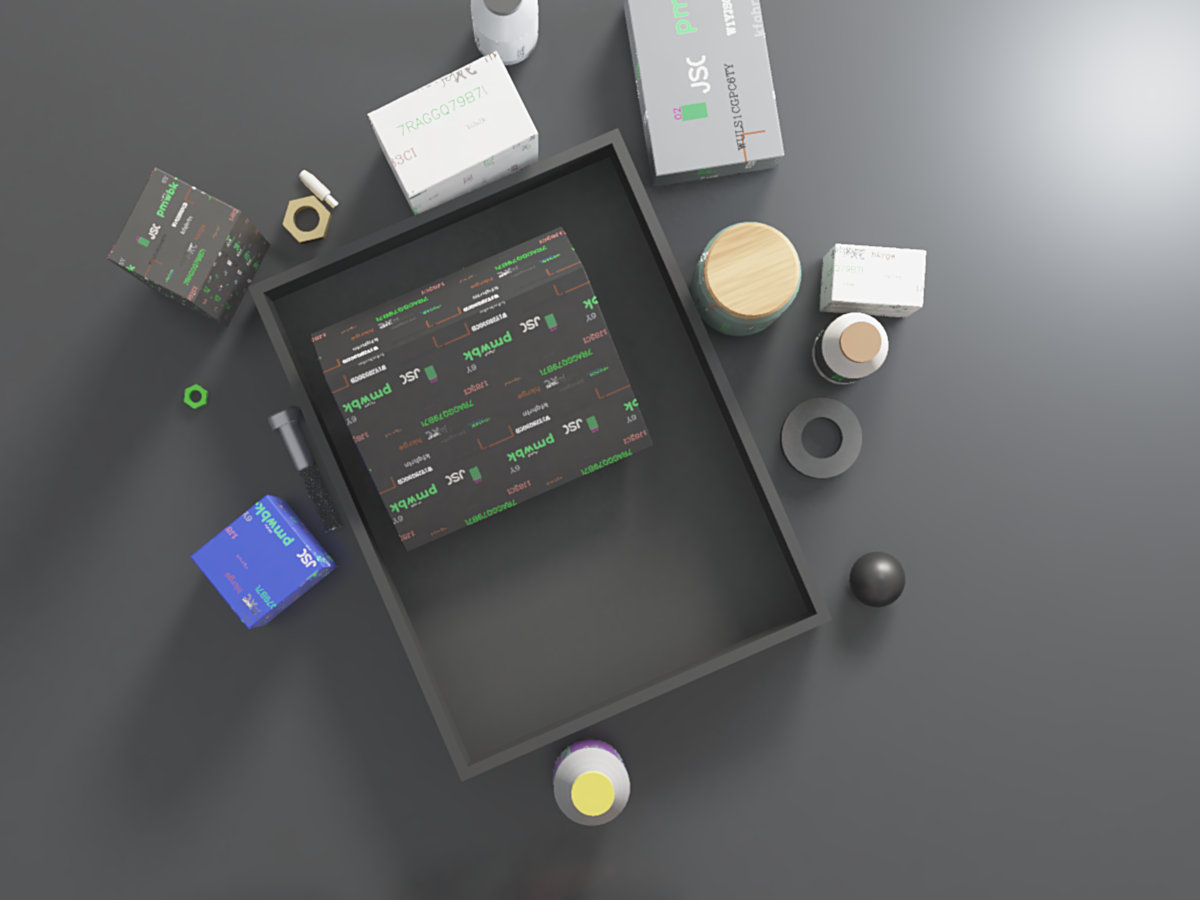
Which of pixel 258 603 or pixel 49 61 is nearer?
pixel 258 603

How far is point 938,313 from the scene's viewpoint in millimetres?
2114

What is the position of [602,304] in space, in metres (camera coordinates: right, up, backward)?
(0.002, 0.112, -2.106)

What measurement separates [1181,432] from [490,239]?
0.556m

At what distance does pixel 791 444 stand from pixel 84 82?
2.010 ft

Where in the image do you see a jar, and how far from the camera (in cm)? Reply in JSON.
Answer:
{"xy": [745, 279], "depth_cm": 197.4}

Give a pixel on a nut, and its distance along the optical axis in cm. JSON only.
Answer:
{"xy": [190, 391], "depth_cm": 209.1}

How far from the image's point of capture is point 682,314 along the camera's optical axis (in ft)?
6.801

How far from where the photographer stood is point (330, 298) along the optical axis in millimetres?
2102

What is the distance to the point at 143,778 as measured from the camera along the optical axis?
2088mm

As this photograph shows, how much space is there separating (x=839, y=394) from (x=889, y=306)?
103 millimetres

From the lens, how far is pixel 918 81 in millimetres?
2120

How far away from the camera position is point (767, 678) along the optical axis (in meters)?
2.101

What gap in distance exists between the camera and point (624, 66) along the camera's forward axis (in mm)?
2116

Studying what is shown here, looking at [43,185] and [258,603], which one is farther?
[43,185]

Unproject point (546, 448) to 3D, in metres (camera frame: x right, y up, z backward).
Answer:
(-0.040, 0.001, -2.024)

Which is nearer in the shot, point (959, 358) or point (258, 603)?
point (258, 603)

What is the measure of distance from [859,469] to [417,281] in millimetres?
371

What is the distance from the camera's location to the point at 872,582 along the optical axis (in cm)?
206.3
